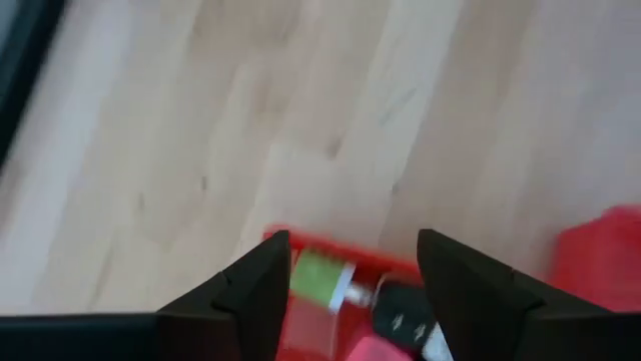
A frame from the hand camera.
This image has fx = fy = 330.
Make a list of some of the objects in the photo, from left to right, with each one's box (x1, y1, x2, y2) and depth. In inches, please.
red object: [263, 225, 422, 361], 8.1 in
green and white block: [289, 250, 356, 314], 7.3 in
black plastic object: [373, 280, 436, 351], 6.8 in

